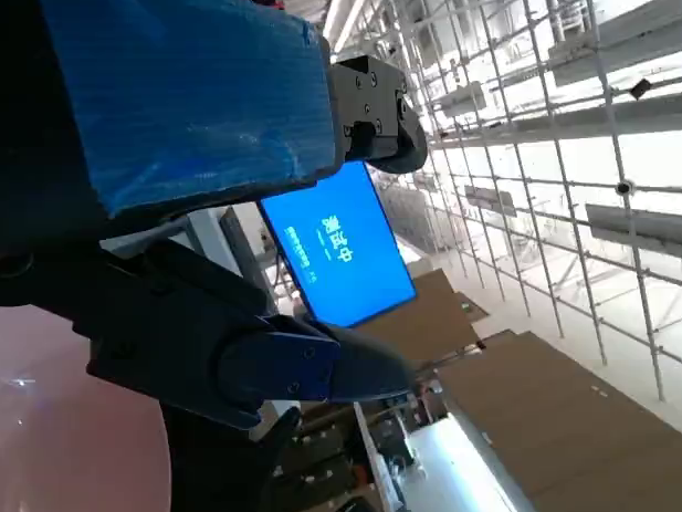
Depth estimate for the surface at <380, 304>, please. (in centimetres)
I'd estimate 146.6 centimetres.
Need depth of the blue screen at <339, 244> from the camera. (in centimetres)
Around 140.3 centimetres.
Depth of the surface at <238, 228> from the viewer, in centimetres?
129.3 centimetres from the camera.
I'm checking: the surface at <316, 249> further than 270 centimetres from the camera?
No.
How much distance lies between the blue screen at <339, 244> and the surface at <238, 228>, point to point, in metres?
About 0.325 metres apart.
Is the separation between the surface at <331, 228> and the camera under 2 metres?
Yes.
